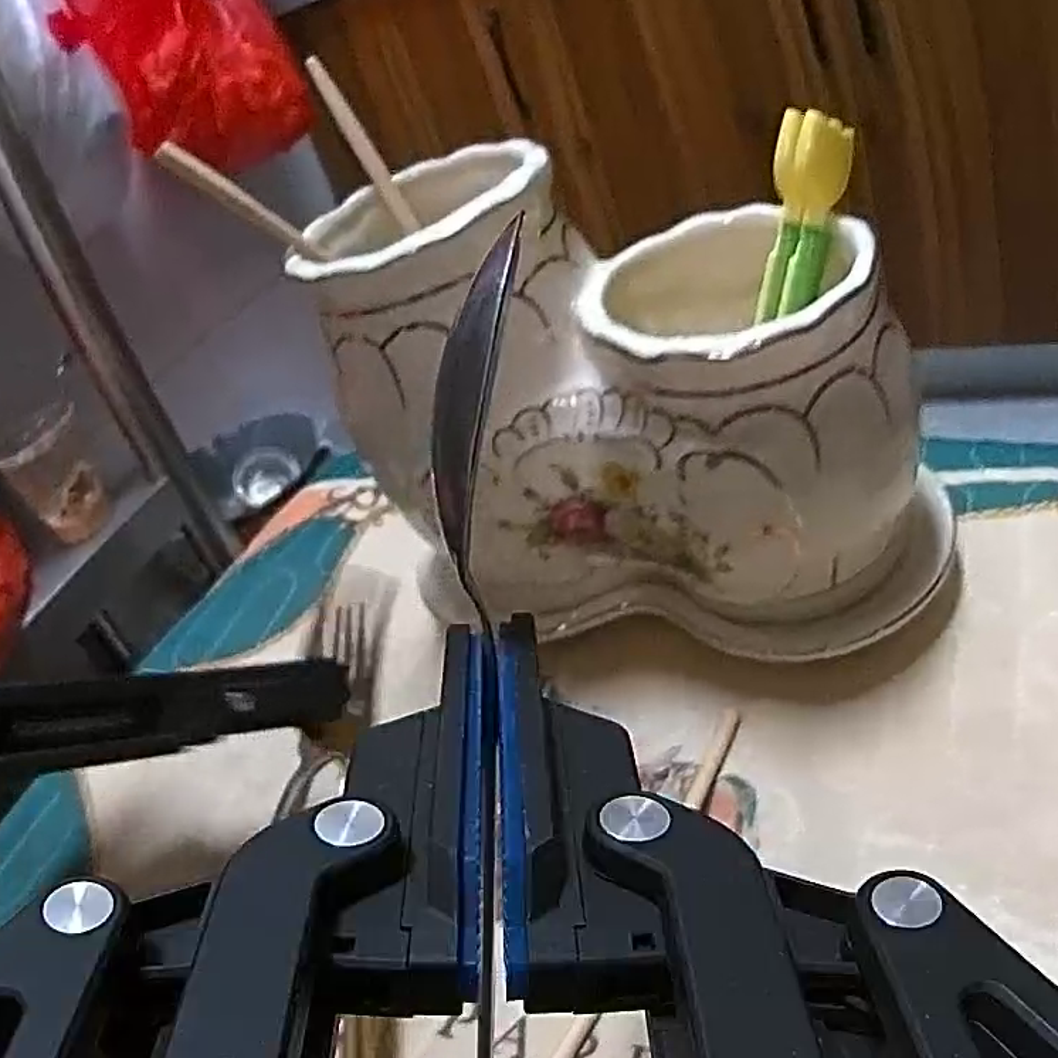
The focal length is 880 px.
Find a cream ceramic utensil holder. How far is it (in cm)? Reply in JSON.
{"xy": [708, 467], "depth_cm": 20.8}
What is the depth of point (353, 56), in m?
1.159
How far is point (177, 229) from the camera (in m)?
1.057
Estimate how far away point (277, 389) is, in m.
1.232
